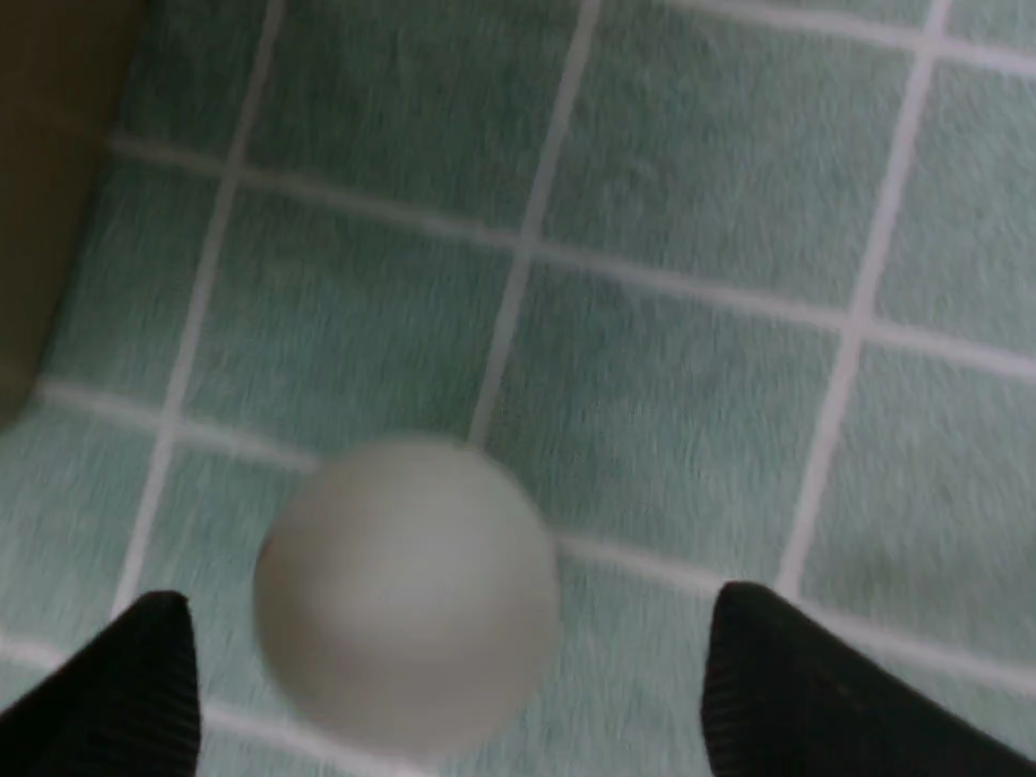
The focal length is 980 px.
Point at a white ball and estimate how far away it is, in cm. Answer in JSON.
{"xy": [406, 568], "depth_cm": 14.9}
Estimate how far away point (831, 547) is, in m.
0.141
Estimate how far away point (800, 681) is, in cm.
9.1
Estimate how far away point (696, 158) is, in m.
0.145
